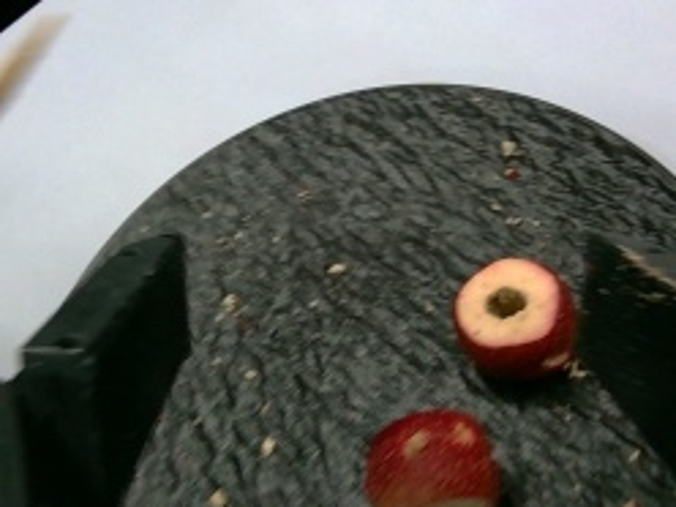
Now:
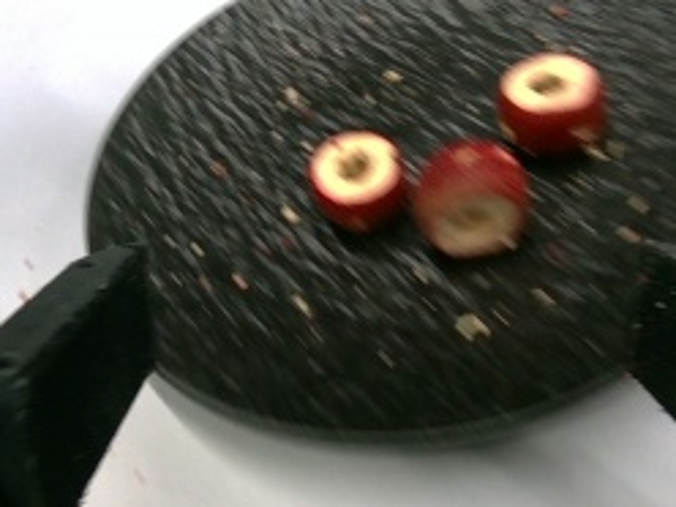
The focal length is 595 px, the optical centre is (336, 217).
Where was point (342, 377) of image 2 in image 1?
out of view
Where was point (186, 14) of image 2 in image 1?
[122, 185]
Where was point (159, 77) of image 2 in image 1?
[85, 296]
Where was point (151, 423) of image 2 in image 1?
out of view
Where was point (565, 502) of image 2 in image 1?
out of view
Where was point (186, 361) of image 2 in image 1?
out of view
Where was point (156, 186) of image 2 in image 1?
hidden
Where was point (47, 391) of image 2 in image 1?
on the gripper
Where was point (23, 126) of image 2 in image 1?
out of view
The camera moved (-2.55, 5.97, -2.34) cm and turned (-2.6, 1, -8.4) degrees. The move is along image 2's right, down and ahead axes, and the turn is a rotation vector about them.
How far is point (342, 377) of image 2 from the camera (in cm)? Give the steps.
Match in image 1: out of view, so can't triangulate
Depth ≈ 14.8 cm
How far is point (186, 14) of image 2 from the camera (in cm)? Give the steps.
Match in image 1: (122, 185)
Lens distortion: small
Without the rotation = (122, 185) rotated by (2.6, -1, 8.4) degrees = (118, 126)
Shift in y = 126 - 14 = 112 px
Pixels from centre = 126 - 217 = -91 px
Depth = (focal length × move down - pixels from centre × move ahead) / shift = (595 × 5.97 - (-91) × (-2.34)) / 112 = (3552.15 - 212.94) / 112 = 3339.21 / 112 = 29.8 cm
